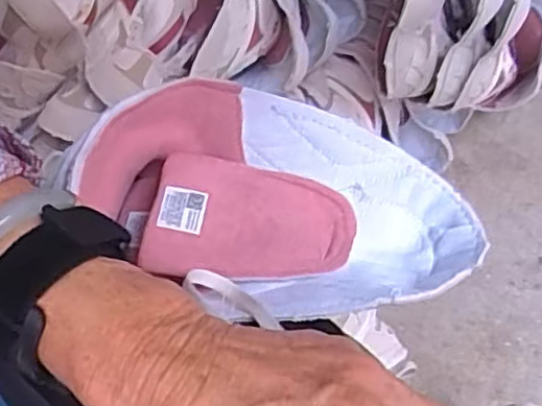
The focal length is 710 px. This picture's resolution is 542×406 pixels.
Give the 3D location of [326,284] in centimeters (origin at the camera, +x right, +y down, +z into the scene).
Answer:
(2.9, 4.3, 37.7)

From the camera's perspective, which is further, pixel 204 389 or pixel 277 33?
pixel 277 33

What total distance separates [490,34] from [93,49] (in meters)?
0.38

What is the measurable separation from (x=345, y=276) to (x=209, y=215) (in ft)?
0.28

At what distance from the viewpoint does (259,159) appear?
42.1 centimetres

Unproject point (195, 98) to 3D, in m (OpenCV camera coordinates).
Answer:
(-0.043, -0.060, 0.405)

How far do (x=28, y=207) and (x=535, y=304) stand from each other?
67.4 cm

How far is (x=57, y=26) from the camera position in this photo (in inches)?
22.40

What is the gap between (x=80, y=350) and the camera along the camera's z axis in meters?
0.23

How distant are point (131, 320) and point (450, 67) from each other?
0.51m

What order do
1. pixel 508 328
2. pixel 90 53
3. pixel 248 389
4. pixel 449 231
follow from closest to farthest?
pixel 248 389 < pixel 449 231 < pixel 90 53 < pixel 508 328

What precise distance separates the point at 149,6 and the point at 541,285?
52.1 cm

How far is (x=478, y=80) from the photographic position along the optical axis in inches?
27.82

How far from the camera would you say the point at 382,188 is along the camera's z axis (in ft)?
1.32

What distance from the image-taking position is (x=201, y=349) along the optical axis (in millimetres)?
237

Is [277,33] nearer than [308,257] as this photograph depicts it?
No

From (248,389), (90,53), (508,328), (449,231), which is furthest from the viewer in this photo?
(508,328)

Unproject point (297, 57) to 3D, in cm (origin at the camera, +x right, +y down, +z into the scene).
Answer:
(2.6, -14.6, 71.6)

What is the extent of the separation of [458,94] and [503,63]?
56mm

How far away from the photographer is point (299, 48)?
0.71 meters

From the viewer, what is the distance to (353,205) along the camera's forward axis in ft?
1.33

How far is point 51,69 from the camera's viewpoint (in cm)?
64.5

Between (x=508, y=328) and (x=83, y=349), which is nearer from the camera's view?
(x=83, y=349)
